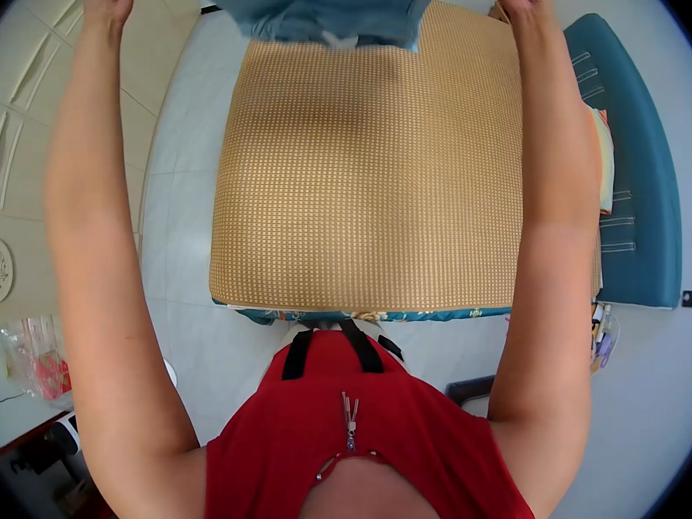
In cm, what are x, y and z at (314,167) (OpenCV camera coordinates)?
(-11.1, -33.3, 91.6)

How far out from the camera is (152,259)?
4.279 feet

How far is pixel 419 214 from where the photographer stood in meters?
0.936

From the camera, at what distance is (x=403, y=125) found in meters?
0.941

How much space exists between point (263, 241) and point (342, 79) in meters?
0.739

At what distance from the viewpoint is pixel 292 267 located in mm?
913

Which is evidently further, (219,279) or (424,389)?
(219,279)

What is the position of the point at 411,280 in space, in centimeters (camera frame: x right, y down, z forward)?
(23.4, 7.8, 94.0)

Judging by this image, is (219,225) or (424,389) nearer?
(424,389)

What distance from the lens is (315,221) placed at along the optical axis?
92.6 centimetres

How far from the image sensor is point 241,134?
2.992ft

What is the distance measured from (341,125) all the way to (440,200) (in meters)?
0.474

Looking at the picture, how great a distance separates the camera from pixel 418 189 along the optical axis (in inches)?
36.82

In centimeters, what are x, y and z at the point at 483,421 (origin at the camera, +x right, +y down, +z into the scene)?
(12.8, 15.3, 18.9)

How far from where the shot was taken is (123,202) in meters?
0.166

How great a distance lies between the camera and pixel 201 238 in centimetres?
136.9

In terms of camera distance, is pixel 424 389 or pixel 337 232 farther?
pixel 337 232

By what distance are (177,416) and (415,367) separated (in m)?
1.598

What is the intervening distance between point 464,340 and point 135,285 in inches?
59.73

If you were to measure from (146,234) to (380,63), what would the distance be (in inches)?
62.89

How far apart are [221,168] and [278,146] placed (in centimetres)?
25.2
